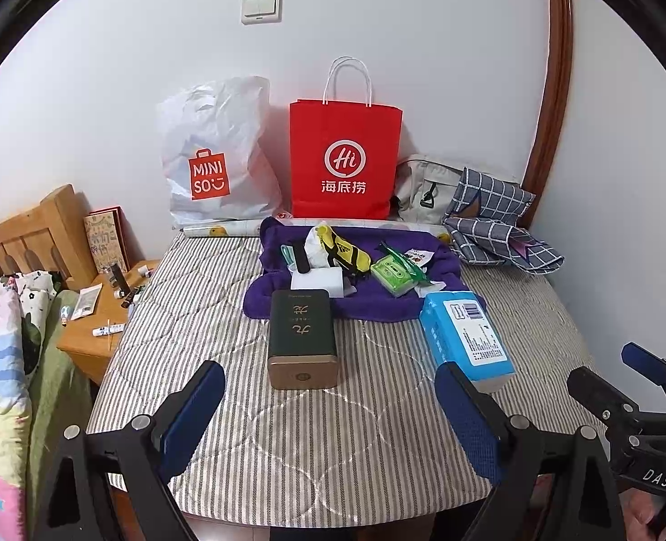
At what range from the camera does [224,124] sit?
45.3cm

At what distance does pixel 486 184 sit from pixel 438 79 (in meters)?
0.29

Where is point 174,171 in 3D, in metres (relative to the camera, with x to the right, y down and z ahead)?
(-0.338, -0.216, 0.500)

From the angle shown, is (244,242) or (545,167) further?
(545,167)

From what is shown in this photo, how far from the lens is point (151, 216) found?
0.70m

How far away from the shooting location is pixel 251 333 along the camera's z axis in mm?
392

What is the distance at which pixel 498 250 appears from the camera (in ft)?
1.57

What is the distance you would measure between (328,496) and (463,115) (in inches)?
32.64

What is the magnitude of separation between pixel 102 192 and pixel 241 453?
2.786 feet

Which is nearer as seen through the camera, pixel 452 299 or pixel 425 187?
pixel 452 299

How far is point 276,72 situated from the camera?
512 millimetres

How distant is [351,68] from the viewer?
0.52 m

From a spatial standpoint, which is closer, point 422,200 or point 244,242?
point 244,242

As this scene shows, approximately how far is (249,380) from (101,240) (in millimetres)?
759

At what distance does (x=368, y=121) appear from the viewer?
1.646ft

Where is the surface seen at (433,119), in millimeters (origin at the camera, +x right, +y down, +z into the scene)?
(256, -392, 606)

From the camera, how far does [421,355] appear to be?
0.38 meters
